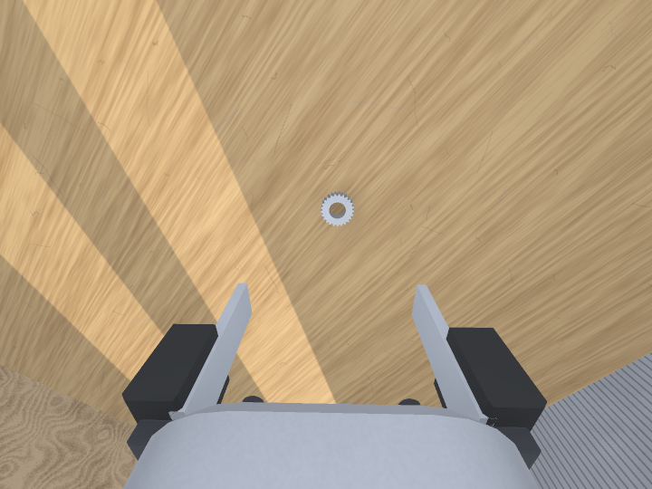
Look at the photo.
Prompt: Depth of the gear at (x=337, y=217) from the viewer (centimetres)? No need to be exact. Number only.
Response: 21

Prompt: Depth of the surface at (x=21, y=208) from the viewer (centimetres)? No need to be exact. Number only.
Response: 22

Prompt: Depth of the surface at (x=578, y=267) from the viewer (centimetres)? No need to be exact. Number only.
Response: 23

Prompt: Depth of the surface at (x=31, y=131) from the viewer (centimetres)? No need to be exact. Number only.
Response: 20

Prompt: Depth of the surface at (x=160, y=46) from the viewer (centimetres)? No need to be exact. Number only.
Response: 17

